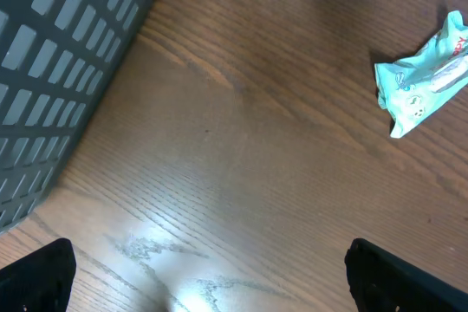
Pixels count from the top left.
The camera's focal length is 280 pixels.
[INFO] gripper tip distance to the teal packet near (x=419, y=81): 28 centimetres
